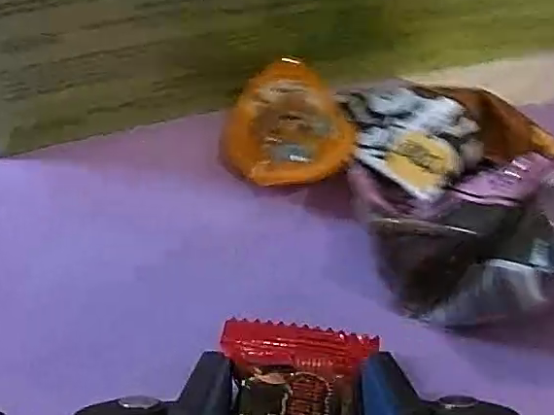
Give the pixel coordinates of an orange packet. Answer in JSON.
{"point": [286, 129]}

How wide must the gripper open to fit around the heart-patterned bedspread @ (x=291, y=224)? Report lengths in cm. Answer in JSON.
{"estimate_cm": null}

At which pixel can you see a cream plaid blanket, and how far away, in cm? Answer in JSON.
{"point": null, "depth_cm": null}

